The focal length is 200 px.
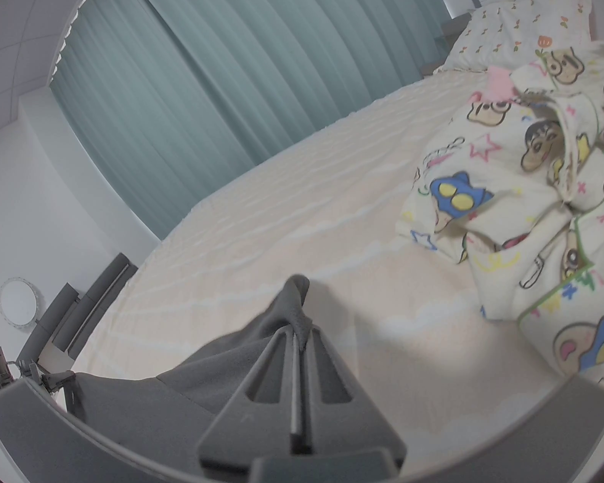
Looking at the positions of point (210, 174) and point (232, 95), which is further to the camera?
point (210, 174)

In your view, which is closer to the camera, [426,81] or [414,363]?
[414,363]

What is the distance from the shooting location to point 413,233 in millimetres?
164

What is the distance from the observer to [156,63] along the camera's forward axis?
86.8 cm

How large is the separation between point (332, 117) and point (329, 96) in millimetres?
141

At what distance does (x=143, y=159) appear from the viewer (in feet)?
4.66

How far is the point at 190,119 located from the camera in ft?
3.84

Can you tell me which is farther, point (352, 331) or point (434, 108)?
point (434, 108)

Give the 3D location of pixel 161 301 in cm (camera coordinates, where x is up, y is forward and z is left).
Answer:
(-14.0, 37.5, 31.0)

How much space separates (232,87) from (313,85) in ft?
1.76

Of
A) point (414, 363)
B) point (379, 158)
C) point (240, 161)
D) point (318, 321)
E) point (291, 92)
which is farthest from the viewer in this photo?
point (240, 161)

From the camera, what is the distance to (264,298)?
0.22m

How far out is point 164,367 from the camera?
213 millimetres

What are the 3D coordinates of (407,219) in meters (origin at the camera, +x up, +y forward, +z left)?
(0.020, 0.180, -0.103)

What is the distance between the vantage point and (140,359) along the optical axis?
251 millimetres

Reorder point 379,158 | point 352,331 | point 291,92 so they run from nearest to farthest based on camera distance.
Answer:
point 352,331, point 379,158, point 291,92

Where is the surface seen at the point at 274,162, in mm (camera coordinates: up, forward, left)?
(352, 834, 122)

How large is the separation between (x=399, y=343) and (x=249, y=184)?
742 mm

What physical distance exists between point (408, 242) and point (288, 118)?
1.30 meters

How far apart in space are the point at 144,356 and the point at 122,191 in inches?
92.30

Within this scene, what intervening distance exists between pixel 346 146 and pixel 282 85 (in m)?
0.96

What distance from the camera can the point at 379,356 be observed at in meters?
0.12

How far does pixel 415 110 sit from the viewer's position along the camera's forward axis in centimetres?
39.9
